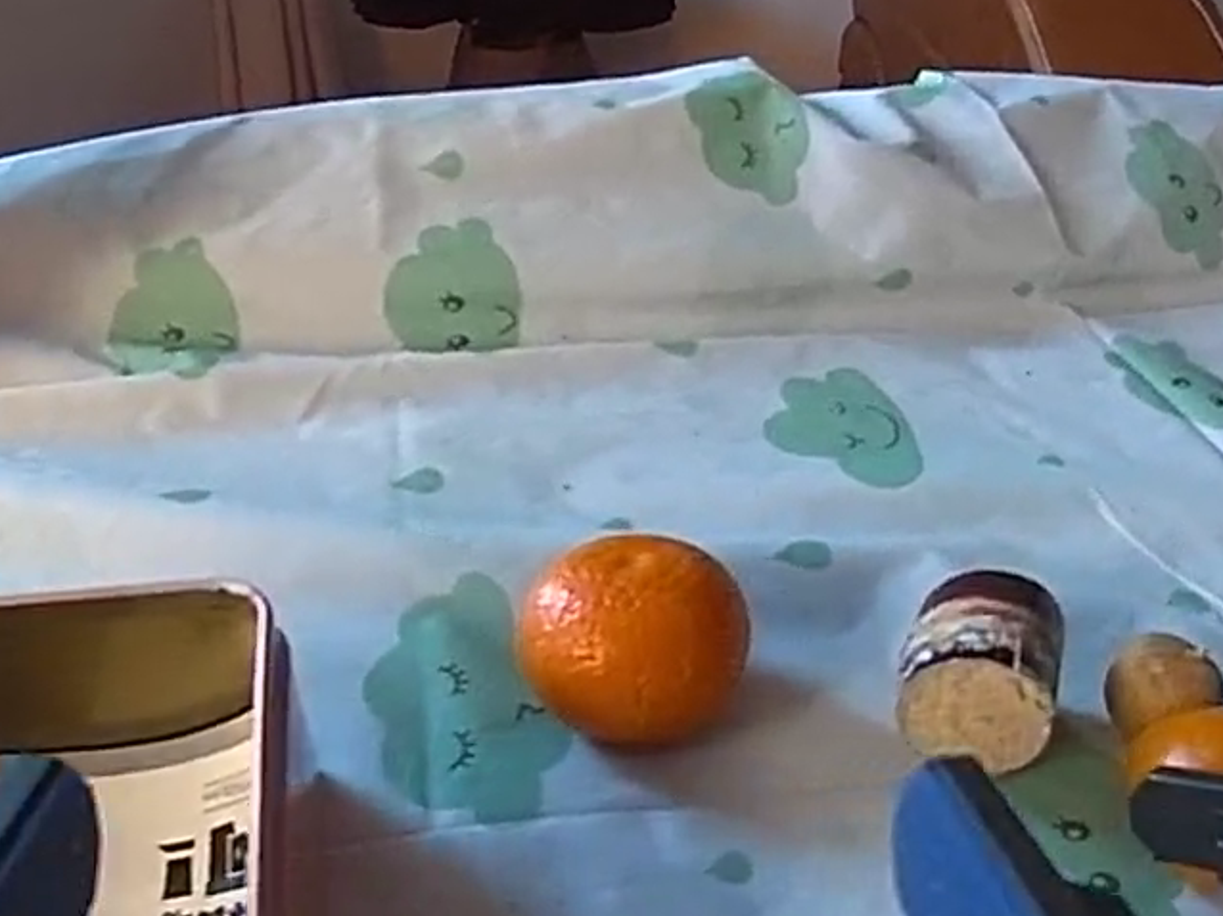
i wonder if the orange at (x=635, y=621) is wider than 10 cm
no
